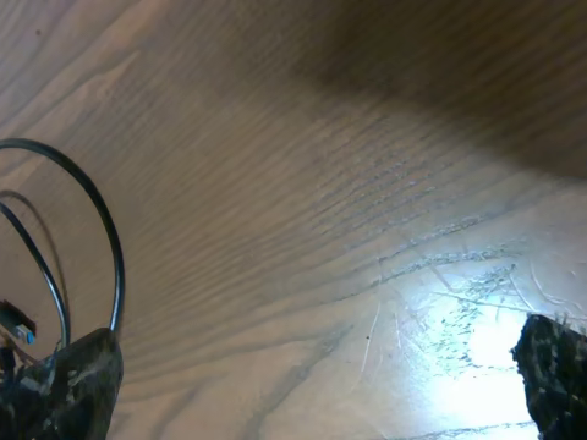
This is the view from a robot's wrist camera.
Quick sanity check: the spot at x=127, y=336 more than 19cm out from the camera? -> yes
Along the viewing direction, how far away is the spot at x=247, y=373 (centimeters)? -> 23cm
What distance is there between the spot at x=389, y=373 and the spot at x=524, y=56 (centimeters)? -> 15cm
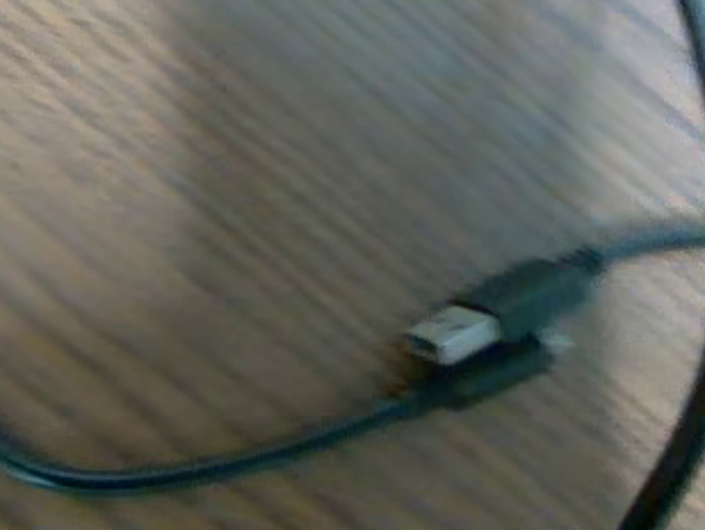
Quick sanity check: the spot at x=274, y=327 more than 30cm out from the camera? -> no
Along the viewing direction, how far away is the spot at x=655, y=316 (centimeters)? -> 17cm
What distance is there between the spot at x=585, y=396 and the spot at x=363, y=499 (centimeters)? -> 5cm
